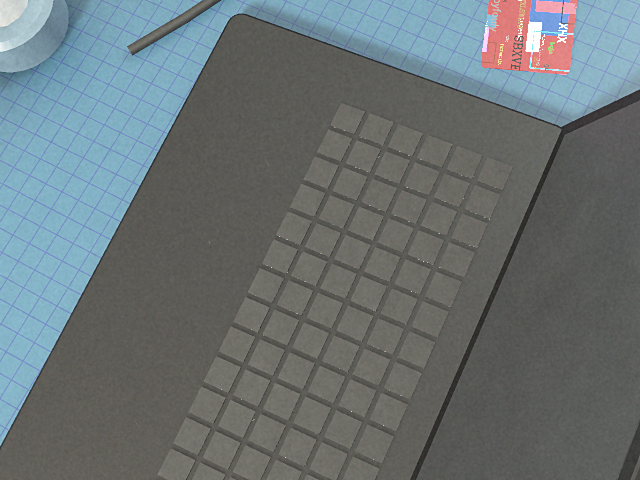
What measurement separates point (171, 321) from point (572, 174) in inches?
9.50

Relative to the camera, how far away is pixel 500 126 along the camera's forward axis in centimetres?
62.0

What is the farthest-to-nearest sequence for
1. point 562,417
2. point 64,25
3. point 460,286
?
point 64,25
point 460,286
point 562,417

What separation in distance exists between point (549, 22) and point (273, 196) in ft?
0.668

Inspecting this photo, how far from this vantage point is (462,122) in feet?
2.047

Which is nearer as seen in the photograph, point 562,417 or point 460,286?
point 562,417

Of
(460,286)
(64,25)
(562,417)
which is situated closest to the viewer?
(562,417)

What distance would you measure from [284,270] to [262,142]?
0.083m

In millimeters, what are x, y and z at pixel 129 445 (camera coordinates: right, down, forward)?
(-107, 116, 588)

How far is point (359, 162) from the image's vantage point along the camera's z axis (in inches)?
24.54

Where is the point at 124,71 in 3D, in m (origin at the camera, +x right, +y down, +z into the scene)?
(-0.127, -0.109, 0.679)

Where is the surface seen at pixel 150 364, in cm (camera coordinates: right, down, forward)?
(-9.7, 7.2, 60.2)

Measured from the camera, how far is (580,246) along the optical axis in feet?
1.667

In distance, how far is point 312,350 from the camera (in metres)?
0.591

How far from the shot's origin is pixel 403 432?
571mm

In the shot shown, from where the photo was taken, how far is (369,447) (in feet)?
1.869

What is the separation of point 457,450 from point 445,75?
9.54 inches

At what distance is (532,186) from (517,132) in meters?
0.035

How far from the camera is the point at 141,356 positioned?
1.982ft

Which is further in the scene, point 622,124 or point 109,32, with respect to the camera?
point 109,32

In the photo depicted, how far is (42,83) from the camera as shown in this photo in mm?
684

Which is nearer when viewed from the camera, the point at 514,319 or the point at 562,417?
the point at 562,417

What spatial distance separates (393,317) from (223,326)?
0.098m
